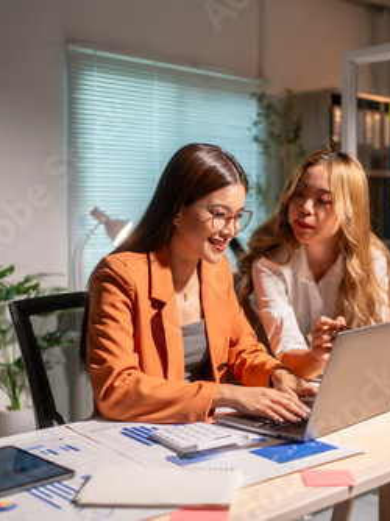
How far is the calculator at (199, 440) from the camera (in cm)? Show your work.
Endpoints: (150, 435), (262, 438)
Actual size ≈ 20.8 cm
Size in the image = √((262 - 150)² + (438 - 435)²) = 112 px
Focal length ≈ 720 px
Depth = focal length × actual size / size in the image = 720 × 20.8 / 112 = 133.7 cm
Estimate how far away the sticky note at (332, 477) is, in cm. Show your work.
Endpoints: (301, 478), (355, 478)
Actual size ≈ 8.5 cm
Size in the image = 355 - 301 = 54 px
Depth = focal length × actual size / size in the image = 720 × 8.5 / 54 = 113.3 cm
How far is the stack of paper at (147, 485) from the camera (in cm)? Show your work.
Endpoints: (80, 487), (239, 487)
Actual size ≈ 23.8 cm
Size in the image = 239 - 80 = 159 px
Depth = focal length × actual size / size in the image = 720 × 23.8 / 159 = 107.8 cm
